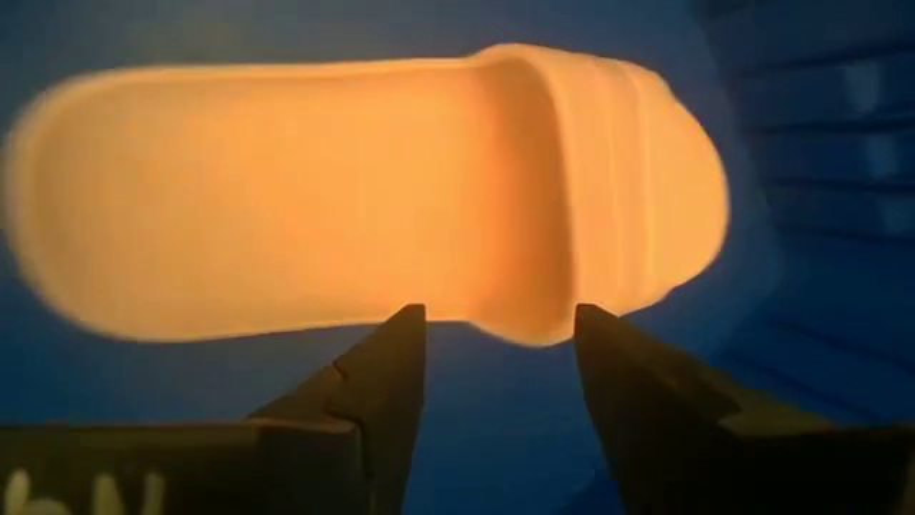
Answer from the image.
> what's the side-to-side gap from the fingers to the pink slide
4.5 centimetres to the left
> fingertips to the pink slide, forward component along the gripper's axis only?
6.7 centimetres
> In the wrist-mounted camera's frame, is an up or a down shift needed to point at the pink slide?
up
